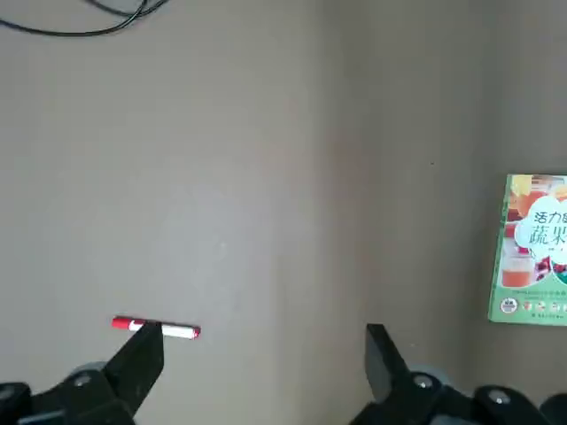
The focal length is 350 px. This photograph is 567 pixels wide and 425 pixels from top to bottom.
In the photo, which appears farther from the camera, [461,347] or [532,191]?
[461,347]

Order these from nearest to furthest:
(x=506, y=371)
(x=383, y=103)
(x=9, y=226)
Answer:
(x=383, y=103) < (x=9, y=226) < (x=506, y=371)

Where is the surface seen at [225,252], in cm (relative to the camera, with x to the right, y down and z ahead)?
(-9.5, 5.7, 55.0)

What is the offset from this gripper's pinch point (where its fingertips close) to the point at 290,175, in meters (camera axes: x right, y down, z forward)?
(0.016, -0.115, 0.373)

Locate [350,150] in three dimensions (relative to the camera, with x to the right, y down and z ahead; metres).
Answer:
(0.099, -0.102, 0.522)

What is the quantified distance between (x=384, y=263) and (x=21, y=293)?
597 mm

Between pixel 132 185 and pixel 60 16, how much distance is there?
0.848 feet

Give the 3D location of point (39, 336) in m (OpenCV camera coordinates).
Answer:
(-0.416, 0.203, 0.576)

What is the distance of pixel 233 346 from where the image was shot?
57.8 cm

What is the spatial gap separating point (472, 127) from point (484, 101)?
0.041 metres

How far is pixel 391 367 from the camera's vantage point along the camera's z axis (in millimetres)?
106

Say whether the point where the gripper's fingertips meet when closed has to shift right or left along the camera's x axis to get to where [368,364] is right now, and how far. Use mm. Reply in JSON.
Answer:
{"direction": "right", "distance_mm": 40}

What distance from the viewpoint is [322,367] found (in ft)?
1.918

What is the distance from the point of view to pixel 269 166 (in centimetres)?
52.6

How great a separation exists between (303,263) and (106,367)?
1.488 ft

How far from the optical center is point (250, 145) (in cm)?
52.1

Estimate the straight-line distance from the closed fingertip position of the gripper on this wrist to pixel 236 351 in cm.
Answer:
46.4

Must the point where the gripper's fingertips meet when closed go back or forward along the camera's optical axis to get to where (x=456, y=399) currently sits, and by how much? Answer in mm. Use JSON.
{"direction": "back", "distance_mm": 60}

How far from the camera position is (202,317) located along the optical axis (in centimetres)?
56.9

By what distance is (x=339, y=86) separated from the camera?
0.506m

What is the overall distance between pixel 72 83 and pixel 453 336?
724 millimetres

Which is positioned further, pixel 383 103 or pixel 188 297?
pixel 188 297

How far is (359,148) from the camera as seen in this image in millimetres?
521

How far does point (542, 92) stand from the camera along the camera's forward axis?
0.506 metres

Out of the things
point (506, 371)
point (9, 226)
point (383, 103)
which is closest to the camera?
point (383, 103)

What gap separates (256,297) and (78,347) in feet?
1.046
